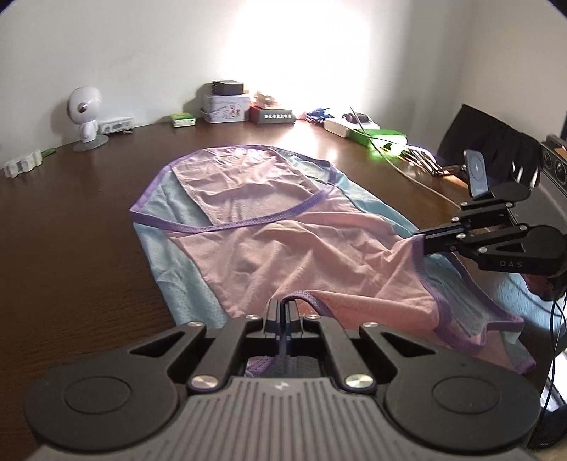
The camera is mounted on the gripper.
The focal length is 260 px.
How far does the tin box at (224, 106) lie from the point of view of this shot?
A) 97.0cm
B) 54.4cm
C) 172.9cm
D) 30.5cm
B) 54.4cm
Which one's further back, the surface at (469, 48) or the dark wooden table at (70, 231)?
A) the surface at (469, 48)
B) the dark wooden table at (70, 231)
A) the surface at (469, 48)
Which is closer to where the photo was taken from, the surface at (238, 140) or the black chair at (496, 149)?
A) the black chair at (496, 149)
B) the surface at (238, 140)
B) the surface at (238, 140)
Find the distance between the surface at (270, 371) and the camera.
A) 4.6cm
B) 15.2cm
C) 8.4cm
B) 15.2cm
The surface at (386, 62): less than 200cm from camera?
A) No
B) Yes
B) Yes
What distance separates the surface at (159, 441) from the camera?
A) 0.4cm
B) 3.7cm
C) 1.8cm
D) 0.9cm
B) 3.7cm
Depth-wise, which is further back, the surface at (149, 349) or the surface at (112, 92)?
A) the surface at (149, 349)
B) the surface at (112, 92)
B) the surface at (112, 92)
how far the surface at (270, 371) from the black chair at (496, 149)
A) 50.6cm
B) 99.4cm
B) 99.4cm
